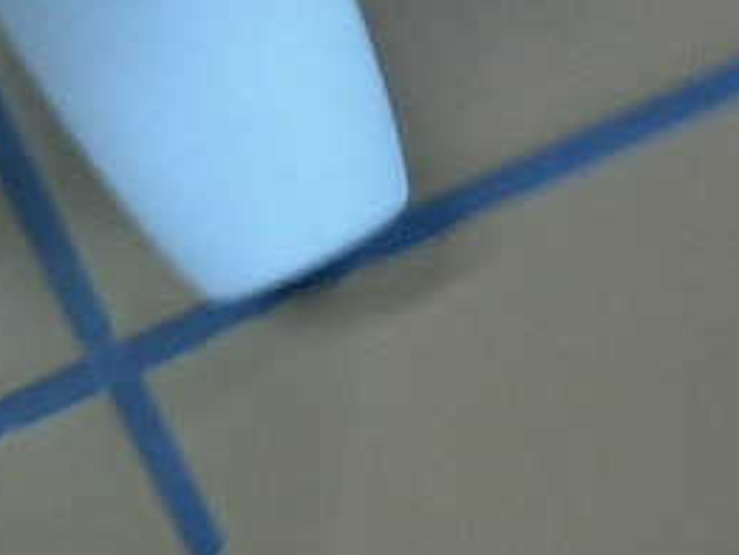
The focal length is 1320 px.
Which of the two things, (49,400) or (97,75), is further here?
(49,400)

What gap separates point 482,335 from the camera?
33.6 centimetres

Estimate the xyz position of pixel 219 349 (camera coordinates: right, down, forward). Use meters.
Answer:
(-0.038, 0.018, 0.334)

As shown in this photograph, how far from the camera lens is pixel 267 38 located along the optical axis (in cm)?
26.7

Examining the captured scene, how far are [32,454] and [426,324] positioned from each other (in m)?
0.11

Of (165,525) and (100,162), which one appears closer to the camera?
(100,162)

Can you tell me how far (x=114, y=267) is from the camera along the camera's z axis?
0.33 meters

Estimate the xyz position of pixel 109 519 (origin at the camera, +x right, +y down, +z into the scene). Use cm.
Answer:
(-6.7, 6.2, 33.4)

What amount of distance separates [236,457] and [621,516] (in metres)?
0.10

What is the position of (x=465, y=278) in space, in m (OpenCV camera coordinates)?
(0.024, 0.000, 0.336)

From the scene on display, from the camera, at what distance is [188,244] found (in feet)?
0.93

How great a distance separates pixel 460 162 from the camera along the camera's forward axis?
0.33m

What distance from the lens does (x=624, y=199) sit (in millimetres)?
337

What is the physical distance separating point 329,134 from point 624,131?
0.10m

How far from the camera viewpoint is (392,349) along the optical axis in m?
0.34

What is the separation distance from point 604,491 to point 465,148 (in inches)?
3.70

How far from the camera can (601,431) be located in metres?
0.34

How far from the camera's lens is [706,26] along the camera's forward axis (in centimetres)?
33.5

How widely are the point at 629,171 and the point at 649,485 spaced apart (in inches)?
3.15

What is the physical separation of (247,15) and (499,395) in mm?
124

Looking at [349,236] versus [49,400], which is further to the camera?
[49,400]
